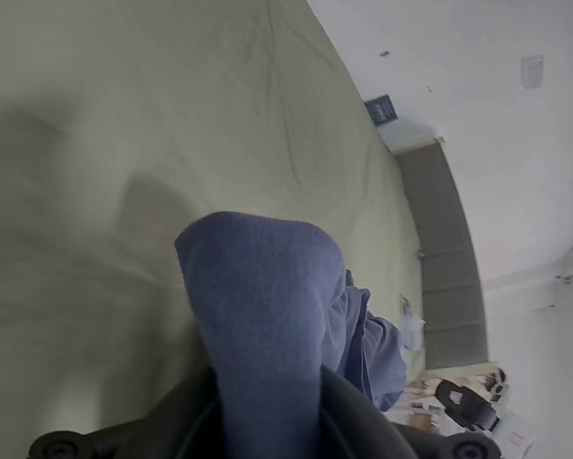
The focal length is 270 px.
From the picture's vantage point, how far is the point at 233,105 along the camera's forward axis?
0.243 m

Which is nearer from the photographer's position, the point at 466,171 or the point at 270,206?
the point at 270,206

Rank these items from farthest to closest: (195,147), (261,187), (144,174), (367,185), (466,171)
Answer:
(466,171), (367,185), (261,187), (195,147), (144,174)

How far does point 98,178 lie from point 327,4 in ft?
3.618

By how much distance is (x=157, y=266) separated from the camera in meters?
0.150

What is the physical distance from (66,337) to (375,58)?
131.1 cm

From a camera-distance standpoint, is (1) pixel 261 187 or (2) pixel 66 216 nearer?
(2) pixel 66 216

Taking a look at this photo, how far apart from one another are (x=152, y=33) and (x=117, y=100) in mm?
85

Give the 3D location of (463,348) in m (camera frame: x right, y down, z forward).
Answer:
(0.764, 0.504, 0.917)

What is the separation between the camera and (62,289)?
0.325 ft

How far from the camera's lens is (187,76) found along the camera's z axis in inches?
7.66

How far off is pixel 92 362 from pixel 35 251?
0.063 metres

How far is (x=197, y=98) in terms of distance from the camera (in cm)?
20.1

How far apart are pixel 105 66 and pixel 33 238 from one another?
4.77 inches

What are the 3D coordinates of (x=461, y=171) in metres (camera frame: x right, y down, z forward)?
(1.237, -0.404, 1.614)

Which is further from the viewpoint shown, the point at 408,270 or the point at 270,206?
the point at 408,270

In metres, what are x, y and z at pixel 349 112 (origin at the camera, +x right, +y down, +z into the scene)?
(0.177, -0.320, 0.682)

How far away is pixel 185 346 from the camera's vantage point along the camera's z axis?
0.154 metres

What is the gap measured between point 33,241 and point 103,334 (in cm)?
6.0

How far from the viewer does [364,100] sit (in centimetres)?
120.7

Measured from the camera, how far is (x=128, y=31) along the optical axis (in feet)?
0.476

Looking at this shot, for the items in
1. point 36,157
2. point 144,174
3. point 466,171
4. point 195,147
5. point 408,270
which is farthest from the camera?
point 466,171

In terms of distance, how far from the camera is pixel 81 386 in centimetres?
9.3
